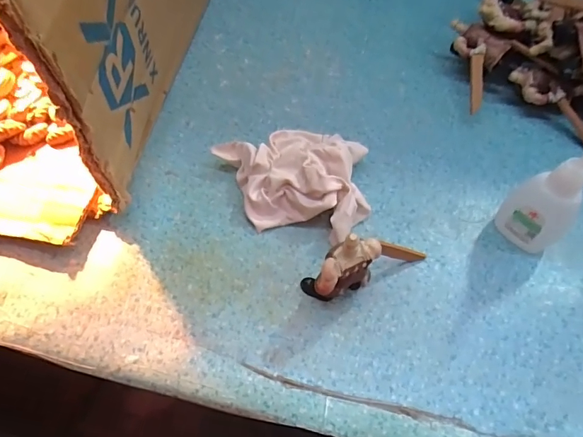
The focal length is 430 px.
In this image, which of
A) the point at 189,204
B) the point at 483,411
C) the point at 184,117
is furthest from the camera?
the point at 184,117

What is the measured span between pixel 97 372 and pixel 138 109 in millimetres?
158

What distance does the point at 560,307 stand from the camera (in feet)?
0.795

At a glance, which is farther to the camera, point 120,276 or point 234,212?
point 234,212

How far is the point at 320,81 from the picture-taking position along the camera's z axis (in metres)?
0.336

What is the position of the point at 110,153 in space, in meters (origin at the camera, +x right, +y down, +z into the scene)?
(-0.099, -0.035, 0.235)

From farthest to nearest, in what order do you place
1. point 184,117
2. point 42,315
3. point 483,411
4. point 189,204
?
point 184,117 → point 189,204 → point 42,315 → point 483,411

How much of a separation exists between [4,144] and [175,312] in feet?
0.532

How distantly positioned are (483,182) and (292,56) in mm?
179

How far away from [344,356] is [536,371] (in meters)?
0.101

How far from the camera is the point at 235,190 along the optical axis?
284mm

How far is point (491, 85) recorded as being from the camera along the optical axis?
33.3cm

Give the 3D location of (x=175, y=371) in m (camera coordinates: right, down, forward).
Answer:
(-0.060, 0.080, 0.224)

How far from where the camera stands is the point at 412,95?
0.330 meters

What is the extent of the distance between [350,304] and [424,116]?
0.158 meters

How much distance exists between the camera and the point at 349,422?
0.213 meters

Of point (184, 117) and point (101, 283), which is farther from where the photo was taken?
point (184, 117)

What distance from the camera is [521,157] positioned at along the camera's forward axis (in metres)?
0.299

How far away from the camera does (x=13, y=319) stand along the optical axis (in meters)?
0.238

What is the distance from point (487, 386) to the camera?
222 millimetres

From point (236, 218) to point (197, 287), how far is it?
0.051m

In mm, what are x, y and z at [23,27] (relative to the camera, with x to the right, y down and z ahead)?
(-96, -68, 154)
